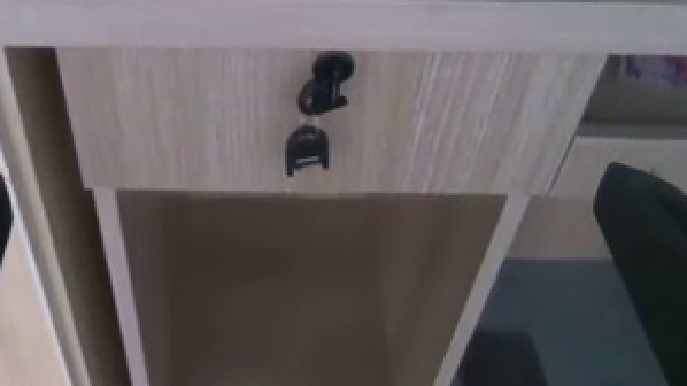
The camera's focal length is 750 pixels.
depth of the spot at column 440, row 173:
0.47 m.
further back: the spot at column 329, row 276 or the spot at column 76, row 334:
The spot at column 329, row 276.
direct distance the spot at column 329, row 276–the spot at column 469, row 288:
0.39 m.
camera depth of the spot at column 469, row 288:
0.58 m.
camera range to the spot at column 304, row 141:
0.42 m.
